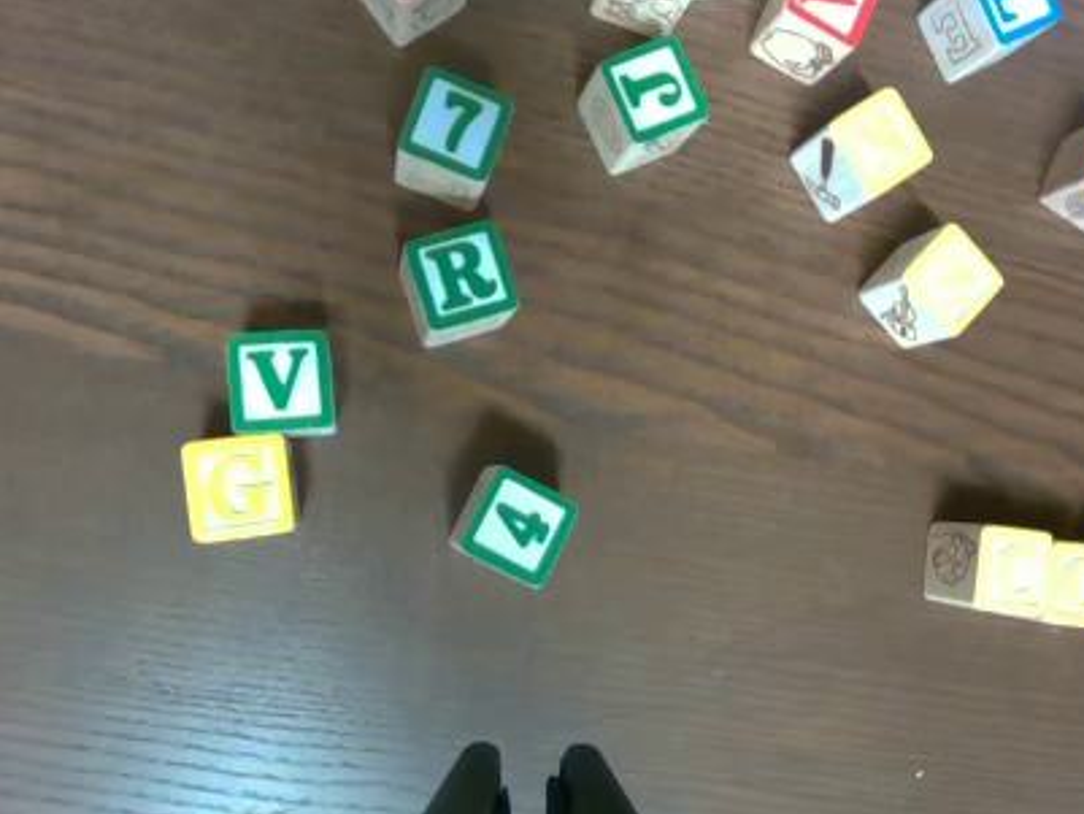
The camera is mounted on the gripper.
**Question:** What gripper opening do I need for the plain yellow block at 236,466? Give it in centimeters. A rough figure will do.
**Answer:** 3 centimeters

